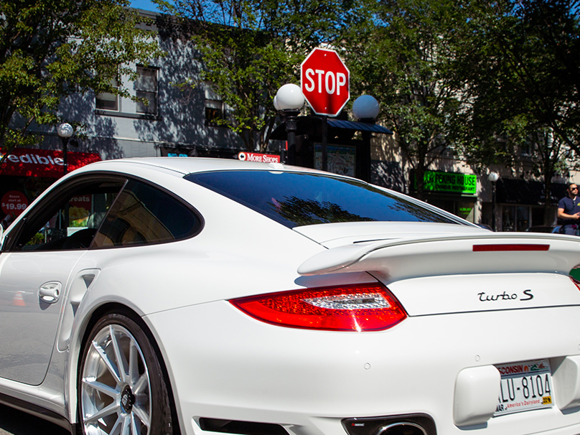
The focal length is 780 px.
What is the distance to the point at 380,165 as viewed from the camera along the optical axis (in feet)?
112

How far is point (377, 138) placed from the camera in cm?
3444

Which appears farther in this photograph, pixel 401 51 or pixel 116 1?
pixel 401 51

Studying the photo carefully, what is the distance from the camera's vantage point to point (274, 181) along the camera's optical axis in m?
3.65

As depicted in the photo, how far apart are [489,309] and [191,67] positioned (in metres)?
27.1

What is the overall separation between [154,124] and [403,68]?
981cm

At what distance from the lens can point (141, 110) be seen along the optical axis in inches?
1102

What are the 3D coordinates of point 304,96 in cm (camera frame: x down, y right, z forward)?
(-162, 20, 1056)

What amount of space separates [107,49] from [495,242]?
66.6 ft

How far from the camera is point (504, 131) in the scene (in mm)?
29977

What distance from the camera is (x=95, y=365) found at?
3.26m

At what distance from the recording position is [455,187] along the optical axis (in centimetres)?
3750

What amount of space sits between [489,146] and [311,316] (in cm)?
3039

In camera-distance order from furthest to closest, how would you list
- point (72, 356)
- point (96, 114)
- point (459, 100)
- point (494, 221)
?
point (494, 221) > point (459, 100) > point (96, 114) > point (72, 356)

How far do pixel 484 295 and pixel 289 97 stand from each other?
25.7 feet

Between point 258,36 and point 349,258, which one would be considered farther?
point 258,36

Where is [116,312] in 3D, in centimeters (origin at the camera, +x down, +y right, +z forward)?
(39, -71, 317)

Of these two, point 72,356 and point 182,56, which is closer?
point 72,356

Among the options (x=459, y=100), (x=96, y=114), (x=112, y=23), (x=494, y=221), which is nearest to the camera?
(x=112, y=23)

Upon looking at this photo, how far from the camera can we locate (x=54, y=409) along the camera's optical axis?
3.51 meters

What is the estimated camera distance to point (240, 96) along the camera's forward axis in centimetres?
2775

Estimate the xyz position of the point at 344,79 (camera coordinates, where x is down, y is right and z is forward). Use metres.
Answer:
(-1.87, 0.73, 10.71)

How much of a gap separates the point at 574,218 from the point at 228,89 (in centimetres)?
1545
